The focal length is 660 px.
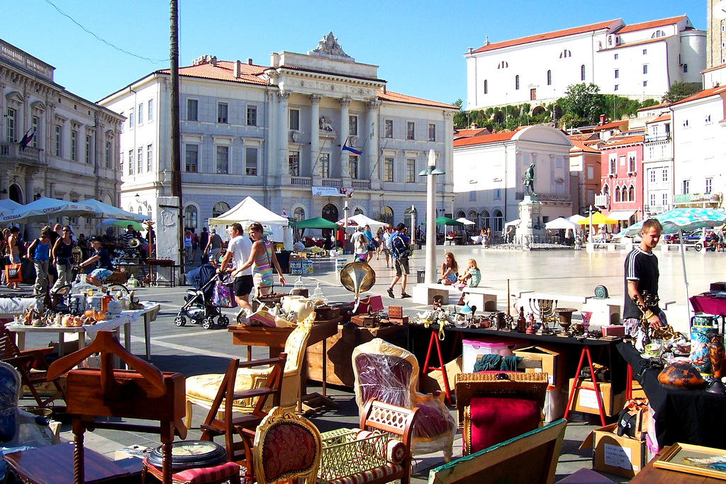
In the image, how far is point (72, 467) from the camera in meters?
3.18

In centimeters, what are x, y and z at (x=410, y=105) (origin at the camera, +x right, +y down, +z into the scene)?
(383, -1111, 5381)

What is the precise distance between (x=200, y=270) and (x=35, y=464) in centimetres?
907

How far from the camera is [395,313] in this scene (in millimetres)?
7293

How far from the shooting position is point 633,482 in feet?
9.09

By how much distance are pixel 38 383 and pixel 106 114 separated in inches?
1505

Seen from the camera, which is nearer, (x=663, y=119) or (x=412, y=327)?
(x=412, y=327)

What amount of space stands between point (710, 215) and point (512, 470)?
8.96m

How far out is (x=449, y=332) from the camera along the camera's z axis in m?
6.98

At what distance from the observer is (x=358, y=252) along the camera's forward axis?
58.5 ft

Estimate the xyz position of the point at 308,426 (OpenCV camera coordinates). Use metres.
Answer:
(-0.29, 0.97, 3.49)

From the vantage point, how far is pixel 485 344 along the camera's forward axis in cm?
630

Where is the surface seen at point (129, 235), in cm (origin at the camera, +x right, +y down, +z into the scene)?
(-991, -27, 2811)

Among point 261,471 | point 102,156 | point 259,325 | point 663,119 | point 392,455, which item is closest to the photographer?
point 261,471

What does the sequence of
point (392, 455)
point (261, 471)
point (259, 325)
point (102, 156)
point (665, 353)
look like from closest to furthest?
point (261, 471) < point (392, 455) < point (665, 353) < point (259, 325) < point (102, 156)

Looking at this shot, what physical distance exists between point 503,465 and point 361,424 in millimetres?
1567

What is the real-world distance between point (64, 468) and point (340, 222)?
34370mm

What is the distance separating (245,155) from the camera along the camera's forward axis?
47781mm

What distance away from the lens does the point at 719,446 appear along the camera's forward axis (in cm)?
400

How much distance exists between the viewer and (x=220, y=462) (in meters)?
3.32

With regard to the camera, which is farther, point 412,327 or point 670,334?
point 412,327

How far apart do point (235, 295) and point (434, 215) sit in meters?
6.18

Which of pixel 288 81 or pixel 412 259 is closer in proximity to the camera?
pixel 412 259
